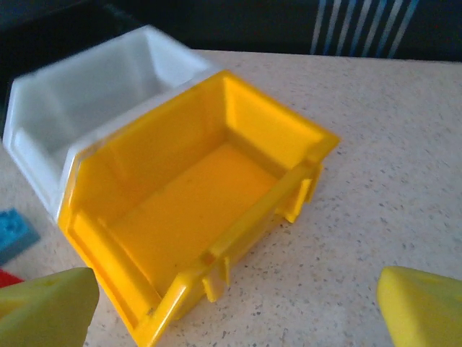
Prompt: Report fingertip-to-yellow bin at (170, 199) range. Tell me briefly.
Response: Around 6.8 in to the yellow bin at (170, 199).

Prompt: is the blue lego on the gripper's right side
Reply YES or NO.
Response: NO.

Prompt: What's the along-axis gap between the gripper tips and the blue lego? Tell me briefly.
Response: Roughly 4.3 in ahead of the tips.

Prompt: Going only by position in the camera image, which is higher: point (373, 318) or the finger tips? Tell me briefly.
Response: The finger tips are higher in the camera image.

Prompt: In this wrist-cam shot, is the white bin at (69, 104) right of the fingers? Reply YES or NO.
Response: NO.

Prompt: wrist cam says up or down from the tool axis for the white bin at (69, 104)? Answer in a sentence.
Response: The gripper should go up.

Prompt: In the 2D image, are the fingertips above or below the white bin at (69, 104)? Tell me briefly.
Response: In the 2D image, the fingertips are below the white bin at (69, 104).

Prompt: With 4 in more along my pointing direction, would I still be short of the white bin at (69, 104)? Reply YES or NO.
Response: YES.

